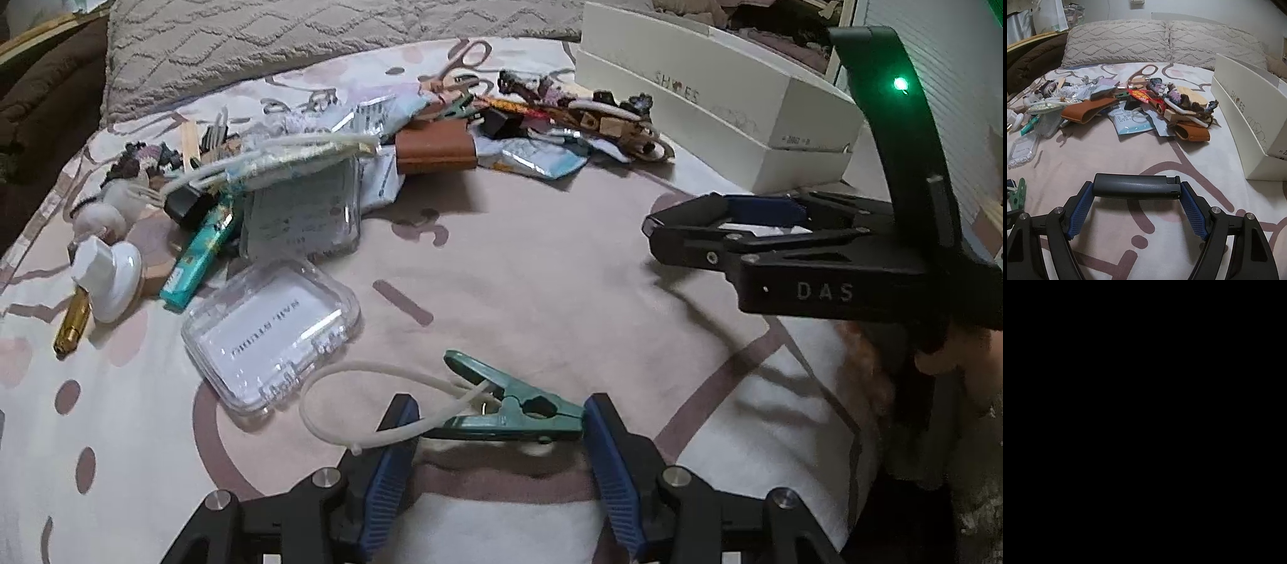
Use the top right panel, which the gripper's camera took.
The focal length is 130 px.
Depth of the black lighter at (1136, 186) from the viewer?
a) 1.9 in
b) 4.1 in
b
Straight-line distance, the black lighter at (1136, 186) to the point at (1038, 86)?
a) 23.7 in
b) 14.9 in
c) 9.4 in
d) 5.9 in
a
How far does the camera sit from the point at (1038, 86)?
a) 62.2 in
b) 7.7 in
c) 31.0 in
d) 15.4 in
d
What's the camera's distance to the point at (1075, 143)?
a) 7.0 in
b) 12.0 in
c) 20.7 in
a
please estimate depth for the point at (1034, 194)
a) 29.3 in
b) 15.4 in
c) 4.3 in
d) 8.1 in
c
